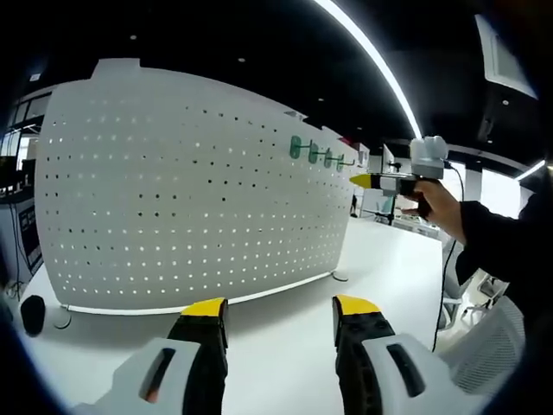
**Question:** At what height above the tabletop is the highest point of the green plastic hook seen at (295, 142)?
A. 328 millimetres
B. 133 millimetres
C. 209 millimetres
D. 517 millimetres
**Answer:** A. 328 millimetres

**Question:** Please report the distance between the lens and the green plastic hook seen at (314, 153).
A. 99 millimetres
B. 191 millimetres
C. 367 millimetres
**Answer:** C. 367 millimetres

